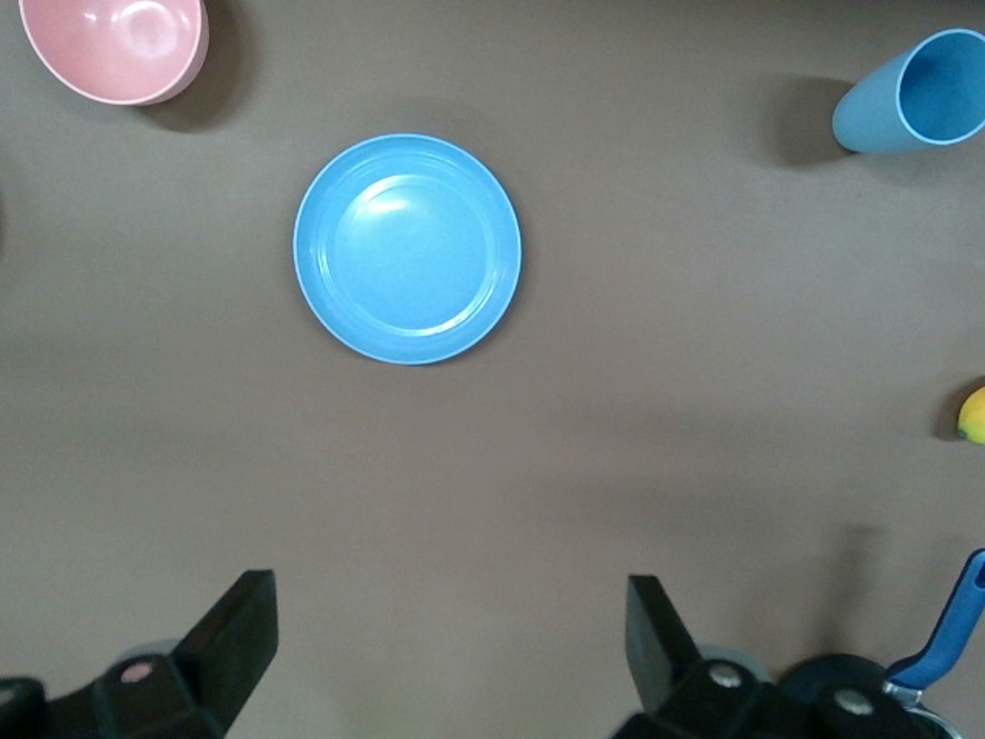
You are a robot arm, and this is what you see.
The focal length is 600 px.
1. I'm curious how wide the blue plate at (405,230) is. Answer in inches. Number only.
7.8
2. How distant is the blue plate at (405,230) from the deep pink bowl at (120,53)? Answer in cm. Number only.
27.5
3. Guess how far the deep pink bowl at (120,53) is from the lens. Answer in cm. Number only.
49.5
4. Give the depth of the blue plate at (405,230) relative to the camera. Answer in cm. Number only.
53.4
